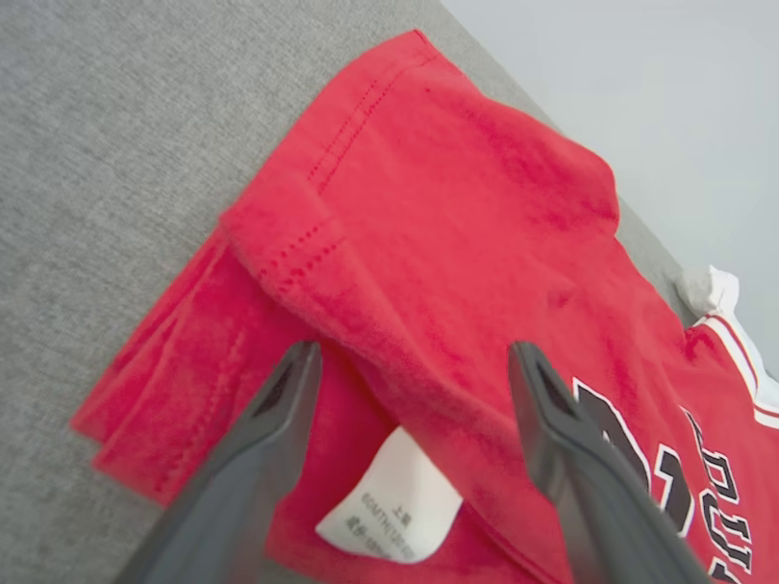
I'd like the distance from the camera to the small white label.
9.9 cm.
Ignore everything else; how wide is the small white label?
I'd estimate 2.3 cm.
